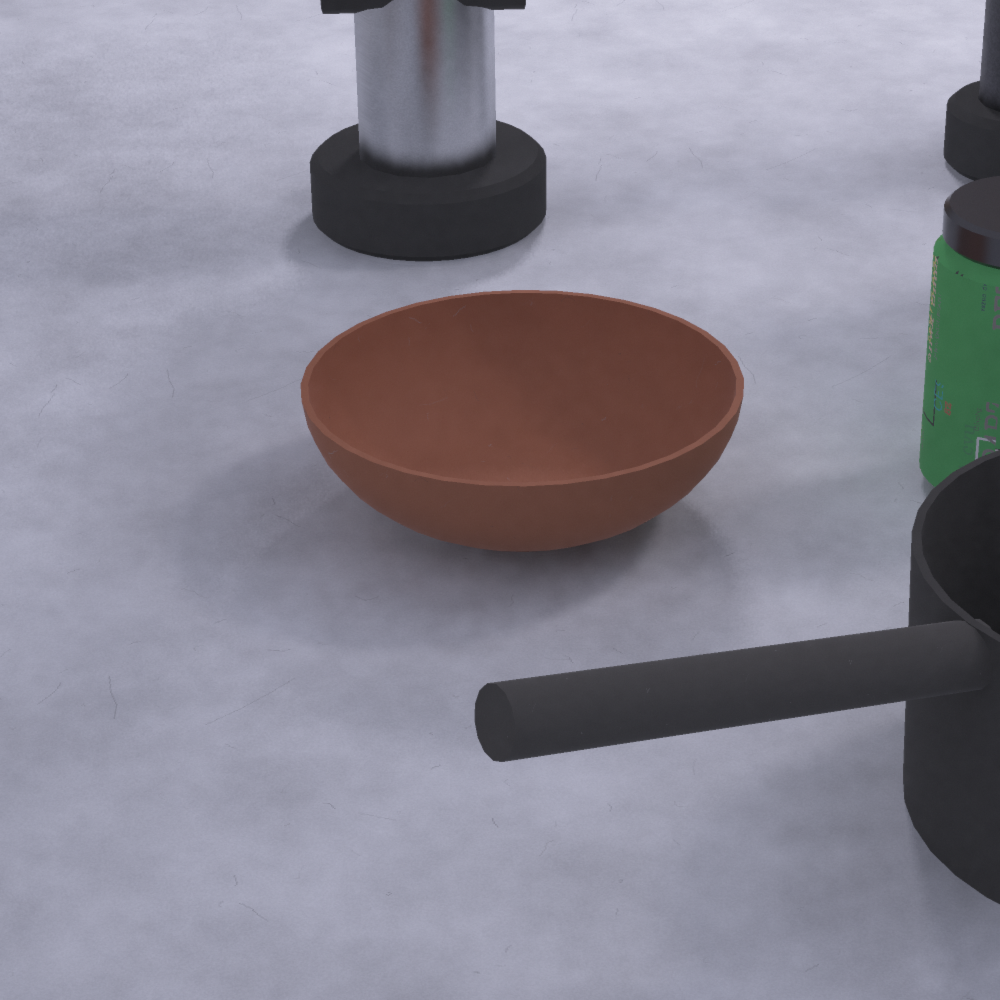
Checking point x=419, y=741 against point x=469, y=41, the farther from the camera turns out to be point x=469, y=41.
Of the bowl at x=522, y=415 and point x=925, y=638, the one nearer the lens is point x=925, y=638.
From the camera's viewpoint, the closer of point x=66, y=833 and point x=677, y=542 is point x=66, y=833.
Point x=664, y=681 sits 75.8 centimetres from the camera.
The estimated depth of point x=213, y=575 from the camera is 104.1 centimetres.
